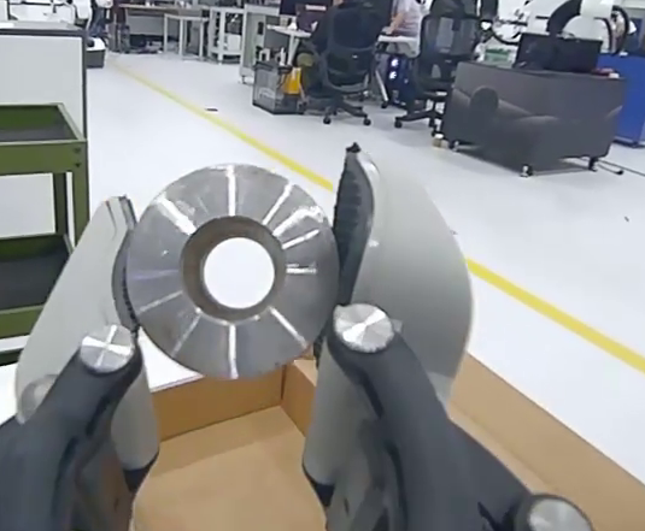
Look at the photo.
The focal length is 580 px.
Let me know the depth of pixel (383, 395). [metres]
Roughly 0.084 m.
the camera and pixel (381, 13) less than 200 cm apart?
no
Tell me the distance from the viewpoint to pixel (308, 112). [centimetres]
It's about 447.4 cm away.
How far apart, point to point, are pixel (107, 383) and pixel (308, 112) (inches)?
About 179.7 in.
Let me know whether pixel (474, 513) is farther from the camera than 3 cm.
yes
